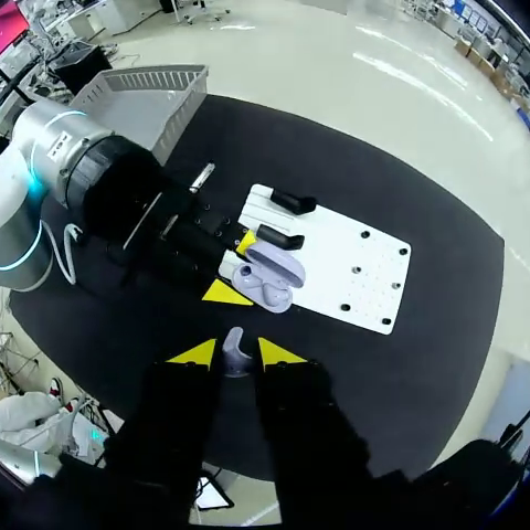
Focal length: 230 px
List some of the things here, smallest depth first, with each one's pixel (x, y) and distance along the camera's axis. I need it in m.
white perforated board: [356, 272]; 0.329 m
gray plastic basket: [150, 106]; 0.424 m

